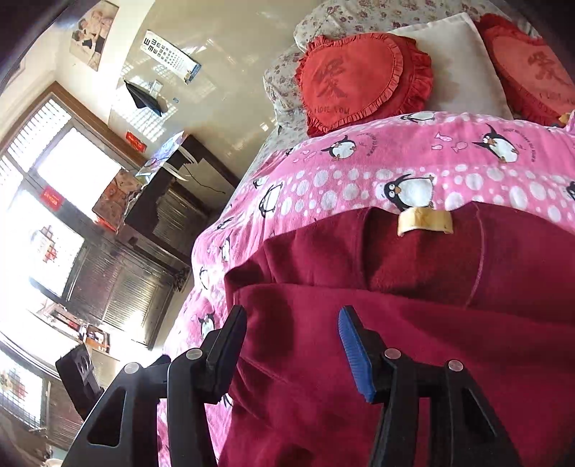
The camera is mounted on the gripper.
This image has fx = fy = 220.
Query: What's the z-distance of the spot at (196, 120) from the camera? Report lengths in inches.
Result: It's roughly 50.1 inches from the lens.
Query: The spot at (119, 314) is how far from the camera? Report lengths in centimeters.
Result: The spot at (119, 314) sits about 170.4 centimeters away.
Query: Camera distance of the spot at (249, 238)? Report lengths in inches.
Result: Depth: 12.6 inches.
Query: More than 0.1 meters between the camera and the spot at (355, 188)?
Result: yes
